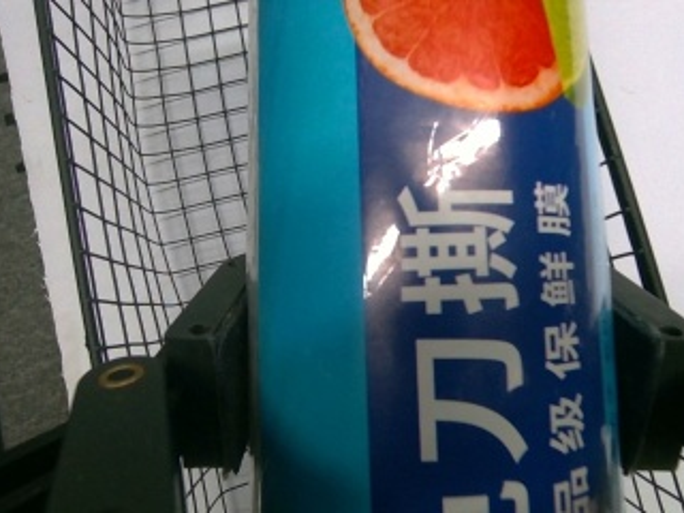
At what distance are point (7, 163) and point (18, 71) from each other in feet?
2.830

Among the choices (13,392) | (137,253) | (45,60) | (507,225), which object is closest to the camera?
(507,225)

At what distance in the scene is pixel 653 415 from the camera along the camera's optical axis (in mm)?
69

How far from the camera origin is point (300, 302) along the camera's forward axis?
0.063m

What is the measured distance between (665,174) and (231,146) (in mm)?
194

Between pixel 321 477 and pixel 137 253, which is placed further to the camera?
pixel 137 253

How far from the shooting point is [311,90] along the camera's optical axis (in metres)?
0.062

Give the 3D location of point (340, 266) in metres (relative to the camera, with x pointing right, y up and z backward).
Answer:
(0.000, -0.001, -0.060)

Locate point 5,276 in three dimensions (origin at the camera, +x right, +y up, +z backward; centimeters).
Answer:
(-63.3, -3.8, -89.5)

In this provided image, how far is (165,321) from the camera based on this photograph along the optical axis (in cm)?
19.8

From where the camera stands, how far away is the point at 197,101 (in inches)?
8.33

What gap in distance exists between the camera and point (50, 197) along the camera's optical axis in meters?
0.209

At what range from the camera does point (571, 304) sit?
6.1 cm

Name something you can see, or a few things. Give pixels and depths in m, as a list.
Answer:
- long blue box (422, 266): 0.059 m

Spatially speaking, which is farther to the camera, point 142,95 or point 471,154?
point 142,95

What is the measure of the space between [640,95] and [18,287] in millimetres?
1022

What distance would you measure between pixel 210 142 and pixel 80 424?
16.9cm

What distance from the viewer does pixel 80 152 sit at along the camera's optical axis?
209 millimetres
